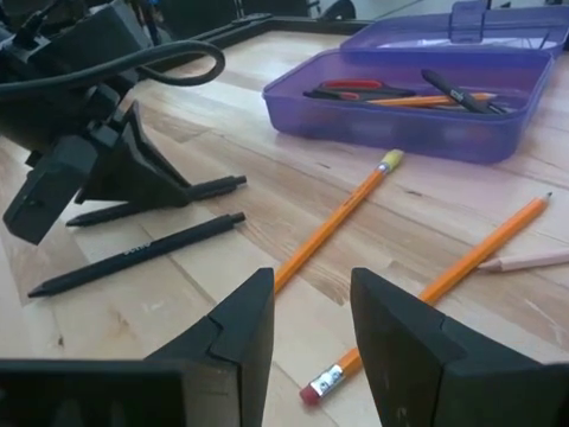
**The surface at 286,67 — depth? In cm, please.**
I'd say 53cm.

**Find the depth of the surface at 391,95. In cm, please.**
Depth: 37cm.

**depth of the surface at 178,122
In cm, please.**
Close to 44cm.

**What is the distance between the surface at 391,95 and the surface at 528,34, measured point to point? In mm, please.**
About 203mm.

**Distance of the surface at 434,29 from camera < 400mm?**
nope

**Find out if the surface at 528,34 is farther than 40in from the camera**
nope

